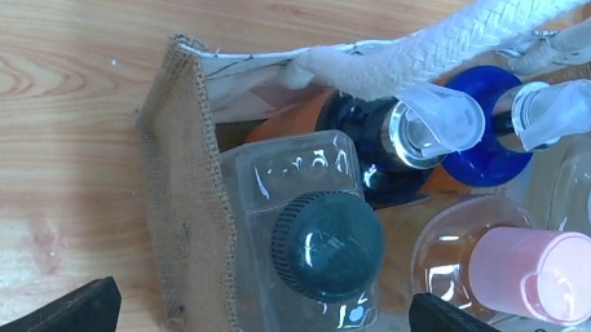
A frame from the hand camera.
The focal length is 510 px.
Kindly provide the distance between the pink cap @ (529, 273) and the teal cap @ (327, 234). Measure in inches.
I'd say 2.5 in.
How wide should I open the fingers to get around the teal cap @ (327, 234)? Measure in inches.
I'd say 1.4 in.
